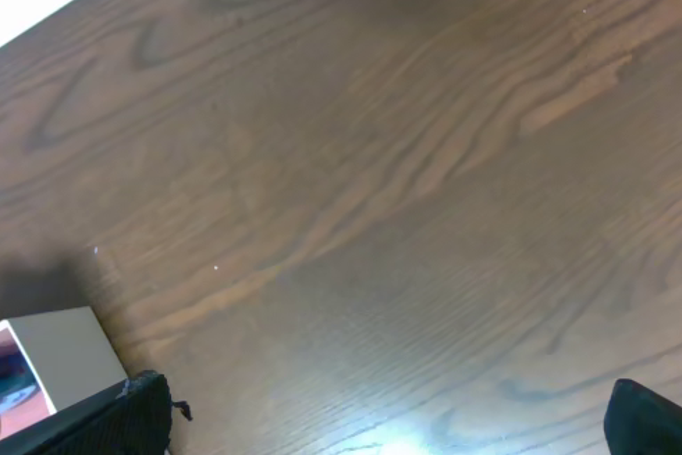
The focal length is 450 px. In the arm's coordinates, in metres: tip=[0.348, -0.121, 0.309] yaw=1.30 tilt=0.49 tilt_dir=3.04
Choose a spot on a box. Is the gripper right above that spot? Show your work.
Box: at (38, 352)
Spot straight below the gripper: (415, 304)
Offset right in the picture: about -0.297 m
Offset up in the picture: about -0.038 m
Picture right, in the arm's axes = (cos(yaw), sin(yaw)) = (cos(1.30), sin(1.30)) = (0.267, 0.964)
Picture up, in the arm's axes = (-sin(yaw), cos(yaw)) = (-0.964, 0.267)
Move = offset right * picture right + offset up * picture up = -0.297 * (0.267, 0.964) + (-0.038) * (-0.964, 0.267) = (-0.043, -0.296) m
Target = tip + move = (0.348, -0.121) + (-0.043, -0.296) = (0.305, -0.417) m
Distance to move = sqrt((-0.043)^2 + (-0.296)^2) = 0.299 m
Lined up (within 0.02 m)? 0.299 >= 0.02, so no
